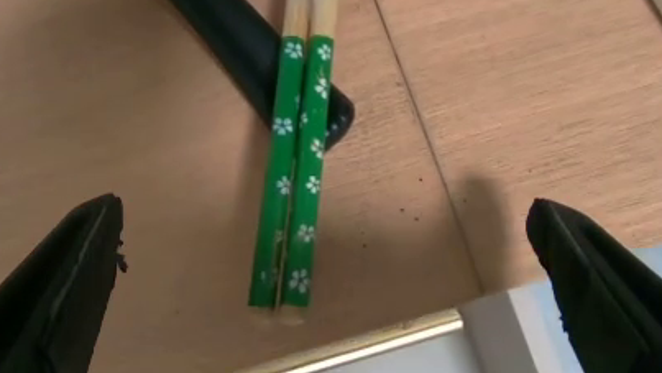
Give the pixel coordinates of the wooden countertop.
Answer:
[12, 262]

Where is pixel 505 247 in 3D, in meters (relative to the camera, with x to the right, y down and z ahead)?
(0.048, 0.017, 0.154)

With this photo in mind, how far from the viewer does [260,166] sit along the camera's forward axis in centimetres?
16.1

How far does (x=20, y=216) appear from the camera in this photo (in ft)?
0.506

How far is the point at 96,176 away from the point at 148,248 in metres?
0.029

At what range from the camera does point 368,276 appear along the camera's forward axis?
0.151m

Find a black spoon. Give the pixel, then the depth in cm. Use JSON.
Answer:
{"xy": [234, 32], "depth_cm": 16.5}

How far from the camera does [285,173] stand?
5.99 inches

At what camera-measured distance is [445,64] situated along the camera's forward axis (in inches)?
6.64

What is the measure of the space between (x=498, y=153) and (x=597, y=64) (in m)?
0.044

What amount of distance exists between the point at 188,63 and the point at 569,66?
0.389ft

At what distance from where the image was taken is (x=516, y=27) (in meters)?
0.174

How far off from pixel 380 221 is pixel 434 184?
0.063ft

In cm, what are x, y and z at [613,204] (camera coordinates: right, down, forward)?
(7.9, 0.5, 15.8)

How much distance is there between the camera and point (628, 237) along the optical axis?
155mm

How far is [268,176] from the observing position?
0.152 metres
